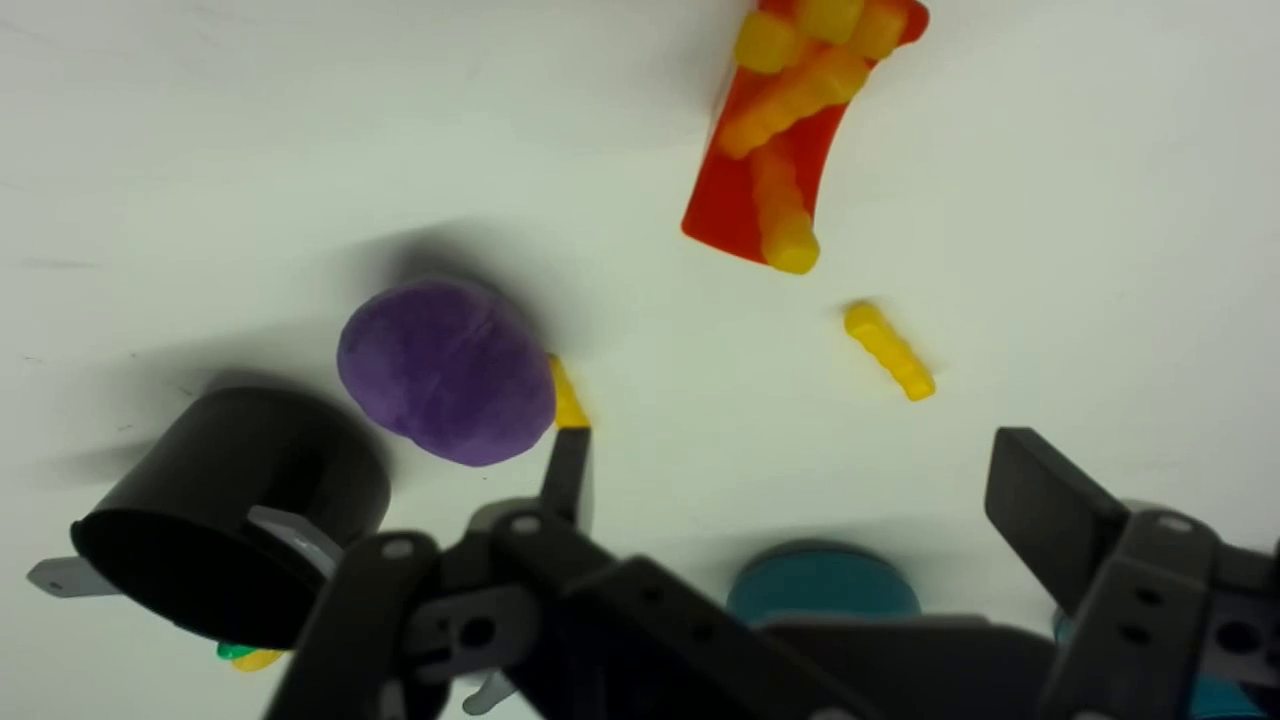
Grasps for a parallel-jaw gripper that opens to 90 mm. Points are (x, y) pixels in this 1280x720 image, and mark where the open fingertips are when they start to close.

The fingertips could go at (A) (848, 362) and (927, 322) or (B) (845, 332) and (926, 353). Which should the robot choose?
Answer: A

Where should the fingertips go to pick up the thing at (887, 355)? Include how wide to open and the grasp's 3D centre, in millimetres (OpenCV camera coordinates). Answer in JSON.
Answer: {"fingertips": [[856, 366], [927, 328]], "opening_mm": 33, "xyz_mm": [103, -6, 306]}

